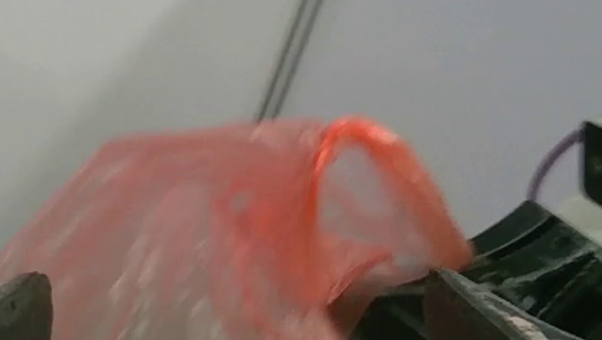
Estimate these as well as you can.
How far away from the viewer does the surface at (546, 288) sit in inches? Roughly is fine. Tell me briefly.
11 inches or so.
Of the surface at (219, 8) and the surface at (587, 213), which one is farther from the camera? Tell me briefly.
The surface at (219, 8).
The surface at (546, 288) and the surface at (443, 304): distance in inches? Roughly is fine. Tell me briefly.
They're about 7 inches apart.
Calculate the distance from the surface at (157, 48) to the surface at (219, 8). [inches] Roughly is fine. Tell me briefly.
It comes to 4 inches.
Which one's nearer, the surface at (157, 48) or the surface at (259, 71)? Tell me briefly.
The surface at (157, 48) is nearer the lens.
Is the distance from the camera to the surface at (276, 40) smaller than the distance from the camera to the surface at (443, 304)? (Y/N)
N
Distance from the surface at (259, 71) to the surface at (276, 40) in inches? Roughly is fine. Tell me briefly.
Approximately 2 inches.
